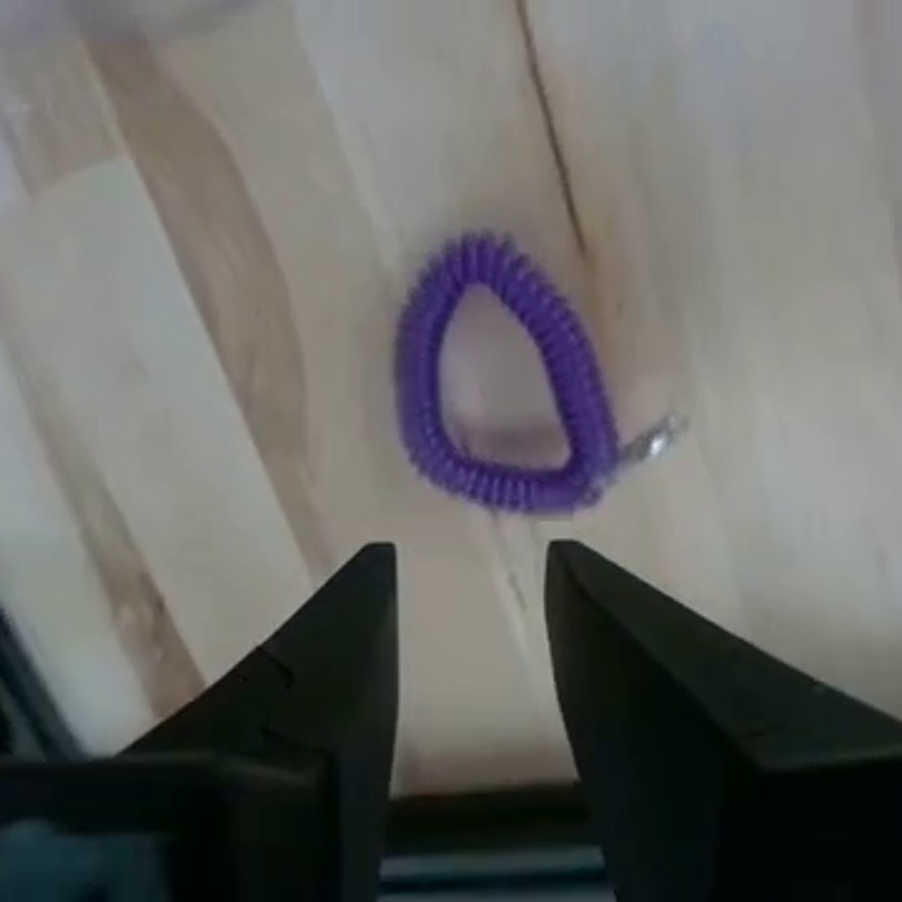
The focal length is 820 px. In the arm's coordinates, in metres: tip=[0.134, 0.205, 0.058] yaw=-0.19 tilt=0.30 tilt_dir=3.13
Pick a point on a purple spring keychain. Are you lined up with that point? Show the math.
Purple spring keychain: at (502, 377)
Going straight down, the gripper lands at: (553, 416)
Gap right in the picture: about -0.011 m
Gap up in the picture: about 0.008 m
Picture right, in the arm's axes = (cos(yaw), sin(yaw)) = (cos(-0.19), sin(-0.19)) = (0.982, -0.189)
Picture up, in the arm's axes = (-sin(yaw), cos(yaw)) = (0.189, 0.982)
Move = gap right * picture right + gap up * picture up = -0.011 * (0.982, -0.189) + 0.008 * (0.189, 0.982) = (-0.009, 0.010) m
New position = tip + move = (0.134, 0.205) + (-0.009, 0.010) = (0.125, 0.215) m
Length of the move = sqrt((-0.009)^2 + 0.010^2) = 0.013 m
Lined up (within 0.02 m)? 0.013 < 0.02, so yes
